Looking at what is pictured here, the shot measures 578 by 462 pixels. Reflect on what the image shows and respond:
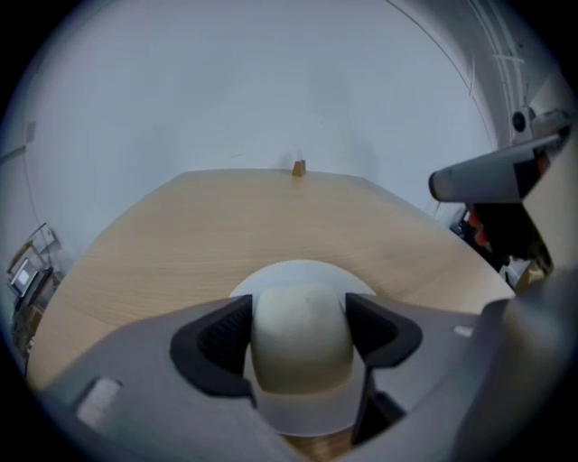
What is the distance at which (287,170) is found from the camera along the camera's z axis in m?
0.612

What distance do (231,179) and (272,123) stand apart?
311 mm

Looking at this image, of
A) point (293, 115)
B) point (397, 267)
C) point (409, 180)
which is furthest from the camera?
point (409, 180)

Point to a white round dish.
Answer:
[298, 274]

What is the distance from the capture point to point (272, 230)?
22.5 cm

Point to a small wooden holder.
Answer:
[298,167]

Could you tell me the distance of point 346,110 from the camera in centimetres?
49.8

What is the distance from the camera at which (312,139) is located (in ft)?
1.848

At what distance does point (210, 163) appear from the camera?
527 millimetres

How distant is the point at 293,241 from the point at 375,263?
0.421ft

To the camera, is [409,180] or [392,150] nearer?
[409,180]

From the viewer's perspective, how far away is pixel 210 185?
376 millimetres

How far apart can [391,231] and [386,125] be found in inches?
28.49

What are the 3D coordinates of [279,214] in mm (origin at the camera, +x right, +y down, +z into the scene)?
(-25, -31, 270)

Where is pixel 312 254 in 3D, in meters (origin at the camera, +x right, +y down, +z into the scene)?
(0.028, 0.036, 0.188)

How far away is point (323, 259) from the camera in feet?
0.597

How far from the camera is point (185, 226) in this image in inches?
8.27

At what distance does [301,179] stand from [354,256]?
1.285ft

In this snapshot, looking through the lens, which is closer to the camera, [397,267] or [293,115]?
[397,267]
